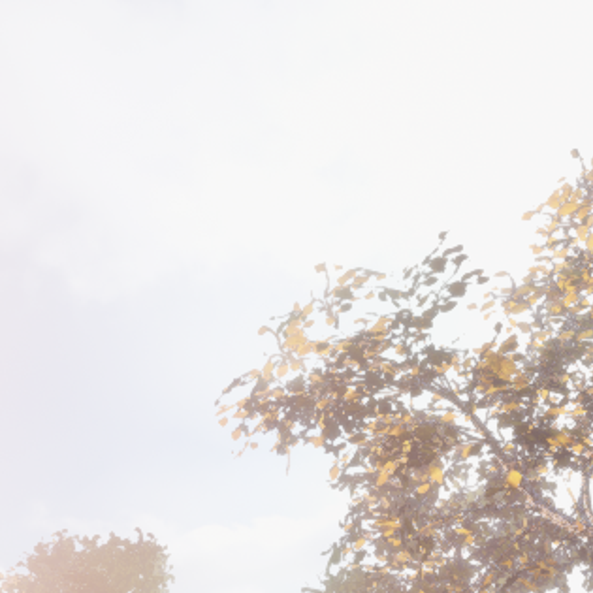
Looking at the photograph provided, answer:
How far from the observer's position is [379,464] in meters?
34.6

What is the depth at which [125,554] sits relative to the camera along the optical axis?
56.4 metres

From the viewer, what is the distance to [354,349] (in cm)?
3209

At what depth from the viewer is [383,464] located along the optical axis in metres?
34.6

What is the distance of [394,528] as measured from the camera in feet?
106

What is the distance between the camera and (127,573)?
5519cm

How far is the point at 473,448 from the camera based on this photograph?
29248 millimetres

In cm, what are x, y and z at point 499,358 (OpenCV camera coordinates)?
(1020, 346, 3069)

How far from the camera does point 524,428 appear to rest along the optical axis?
93.4ft

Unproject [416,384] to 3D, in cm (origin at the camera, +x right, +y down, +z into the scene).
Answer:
(653, 513, 3272)

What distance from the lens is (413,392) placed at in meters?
33.5
